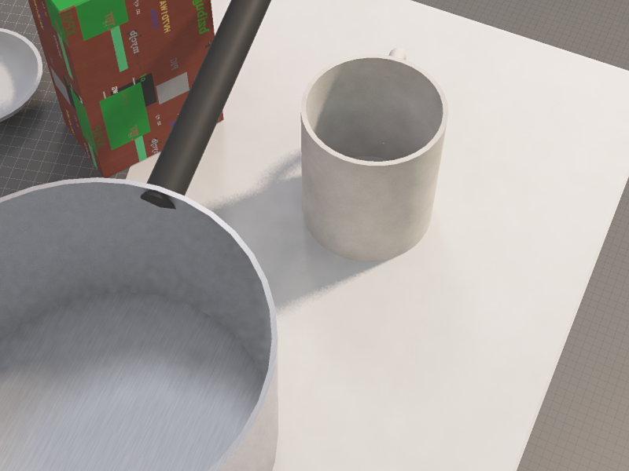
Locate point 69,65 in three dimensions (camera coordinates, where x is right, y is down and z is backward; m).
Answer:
(-0.148, -0.103, -0.628)

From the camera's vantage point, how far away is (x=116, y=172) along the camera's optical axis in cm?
71.2

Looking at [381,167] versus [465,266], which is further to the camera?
[465,266]

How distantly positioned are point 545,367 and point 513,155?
0.540 feet

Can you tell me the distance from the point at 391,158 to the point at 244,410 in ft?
0.686

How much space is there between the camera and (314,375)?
628 mm

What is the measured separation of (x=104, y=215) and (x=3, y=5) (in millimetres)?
298

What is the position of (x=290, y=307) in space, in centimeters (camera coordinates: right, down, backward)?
(-1.5, 4.5, -65.5)

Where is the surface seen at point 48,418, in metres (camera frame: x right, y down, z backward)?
(-0.155, 0.107, -0.607)

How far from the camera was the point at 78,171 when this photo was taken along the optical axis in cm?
71.5

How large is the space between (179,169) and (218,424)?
151mm

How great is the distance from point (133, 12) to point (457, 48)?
27.1cm

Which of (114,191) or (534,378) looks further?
(534,378)

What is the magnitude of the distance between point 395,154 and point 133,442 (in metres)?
0.260

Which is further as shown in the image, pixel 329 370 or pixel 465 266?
pixel 465 266

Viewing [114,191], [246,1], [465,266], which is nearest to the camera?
[114,191]

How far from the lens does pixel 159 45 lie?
648 millimetres

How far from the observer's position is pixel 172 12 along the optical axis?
634 millimetres

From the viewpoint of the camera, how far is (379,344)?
64.0 centimetres

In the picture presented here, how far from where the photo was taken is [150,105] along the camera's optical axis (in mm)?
683

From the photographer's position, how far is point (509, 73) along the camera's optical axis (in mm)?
767

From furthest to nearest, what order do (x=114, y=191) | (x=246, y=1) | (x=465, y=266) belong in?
(x=465, y=266), (x=246, y=1), (x=114, y=191)

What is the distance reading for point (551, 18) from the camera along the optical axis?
1.787 m
